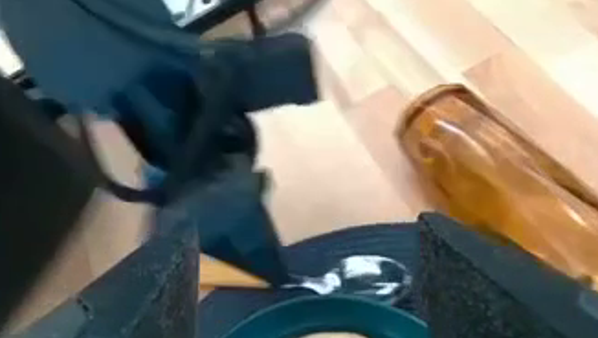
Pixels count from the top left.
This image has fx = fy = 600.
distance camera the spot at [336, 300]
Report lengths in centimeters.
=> About 37.8 centimeters.
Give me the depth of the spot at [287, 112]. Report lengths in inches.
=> It's 19.8 inches away.
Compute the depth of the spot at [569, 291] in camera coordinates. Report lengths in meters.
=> Somewhere near 0.078 meters.
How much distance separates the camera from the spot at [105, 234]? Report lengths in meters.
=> Depth: 0.489 meters.
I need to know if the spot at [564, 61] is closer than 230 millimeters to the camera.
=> No.
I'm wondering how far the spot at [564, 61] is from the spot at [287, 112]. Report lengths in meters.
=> My estimate is 0.214 meters.
